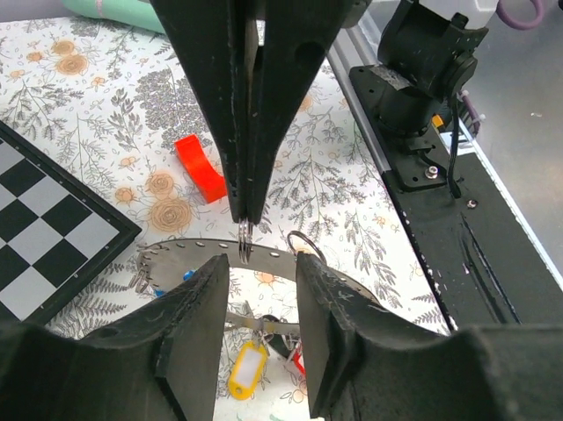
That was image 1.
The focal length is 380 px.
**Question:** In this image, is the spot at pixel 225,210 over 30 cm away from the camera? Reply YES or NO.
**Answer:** YES

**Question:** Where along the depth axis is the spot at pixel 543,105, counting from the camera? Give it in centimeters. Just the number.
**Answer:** 50.9

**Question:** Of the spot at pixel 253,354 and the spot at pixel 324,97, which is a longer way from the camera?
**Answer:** spot at pixel 324,97

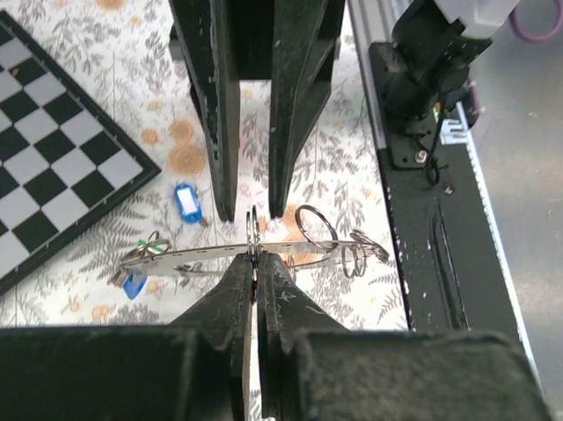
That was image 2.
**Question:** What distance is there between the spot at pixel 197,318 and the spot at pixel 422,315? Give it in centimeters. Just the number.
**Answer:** 38.8

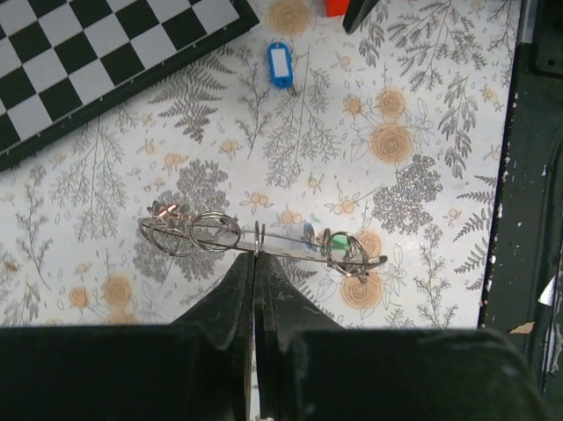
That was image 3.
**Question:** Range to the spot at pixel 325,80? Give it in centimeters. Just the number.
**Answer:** 39.1

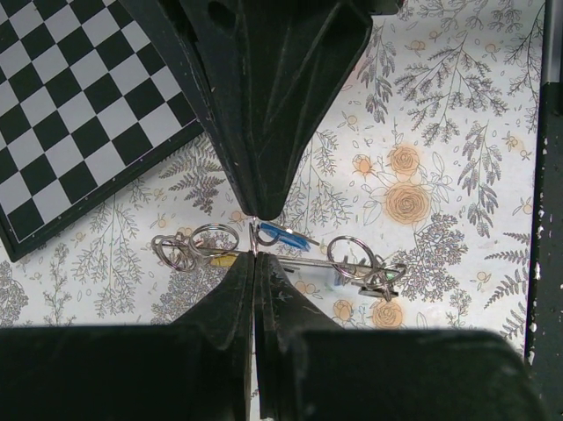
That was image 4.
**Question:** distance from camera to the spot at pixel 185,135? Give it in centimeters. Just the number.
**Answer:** 37.9

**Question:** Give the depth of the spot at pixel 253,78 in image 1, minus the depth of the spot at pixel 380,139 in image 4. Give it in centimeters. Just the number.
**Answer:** -26.9

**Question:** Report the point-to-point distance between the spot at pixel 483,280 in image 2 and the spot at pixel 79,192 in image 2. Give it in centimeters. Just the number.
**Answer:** 45.9

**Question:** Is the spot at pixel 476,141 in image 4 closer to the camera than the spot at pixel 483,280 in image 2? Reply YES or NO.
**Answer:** YES

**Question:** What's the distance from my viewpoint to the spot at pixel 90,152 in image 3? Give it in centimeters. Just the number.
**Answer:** 38.1

